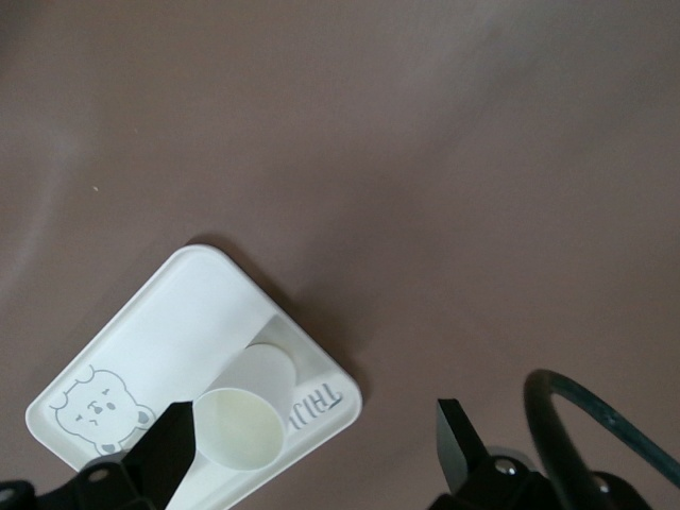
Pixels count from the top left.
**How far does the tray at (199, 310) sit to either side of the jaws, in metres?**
Looks like 0.116 metres left.

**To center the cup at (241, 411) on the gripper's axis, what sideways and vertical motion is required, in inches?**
It's 2.6 inches left and 3.1 inches down in the gripper's frame.

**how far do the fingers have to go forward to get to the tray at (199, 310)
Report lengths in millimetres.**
206 millimetres more.

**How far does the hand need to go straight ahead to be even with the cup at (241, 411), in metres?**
Looks like 0.149 metres.

